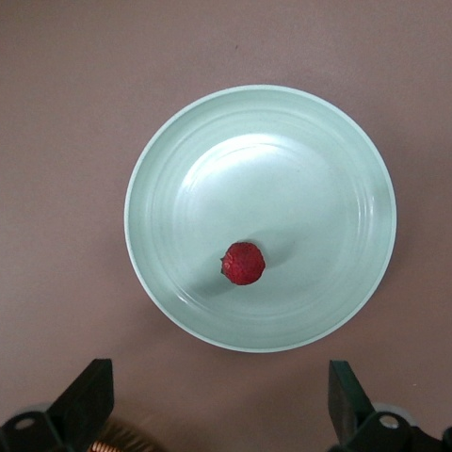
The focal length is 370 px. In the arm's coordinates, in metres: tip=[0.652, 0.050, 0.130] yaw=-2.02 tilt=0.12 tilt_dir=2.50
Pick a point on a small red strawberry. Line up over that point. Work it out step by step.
Small red strawberry: pixel (243, 264)
Spot straight below the gripper: (234, 285)
Error right in the image ≈ 0.007 m
Error up in the image ≈ 0.017 m
Image right, in the arm's axes = (cos(yaw), sin(yaw)) = (cos(-2.02), sin(-2.02)) = (-0.434, -0.901)
Image up, in the arm's axes = (-sin(yaw), cos(yaw)) = (0.901, -0.434)
Move = error right * image right + error up * image up = 0.007 * (-0.434, -0.901) + 0.017 * (0.901, -0.434) = (0.012, -0.014) m
Goal = tip + move = (0.652, 0.050) + (0.012, -0.014) = (0.664, 0.036) m
Distance to move = sqrt(0.012^2 + (-0.014)^2) = 0.018 m
Lined up already (within 0.02 m)? 0.018 < 0.02, so yes
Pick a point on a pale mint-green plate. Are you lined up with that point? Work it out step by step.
Pale mint-green plate: pixel (266, 165)
Spot straight below the gripper: (234, 285)
Error right in the image ≈ 0.025 m
Error up in the image ≈ 0.086 m
Image right, in the arm's axes = (cos(yaw), sin(yaw)) = (cos(-2.02), sin(-2.02)) = (-0.434, -0.901)
Image up, in the arm's axes = (-sin(yaw), cos(yaw)) = (0.901, -0.434)
Move = error right * image right + error up * image up = 0.025 * (-0.434, -0.901) + 0.086 * (0.901, -0.434) = (0.067, -0.060) m
Goal = tip + move = (0.652, 0.050) + (0.067, -0.060) = (0.719, -0.010) m
Distance to move = sqrt(0.067^2 + (-0.060)^2) = 0.090 m
Lined up (within 0.02 m)? 0.090 >= 0.02, so no
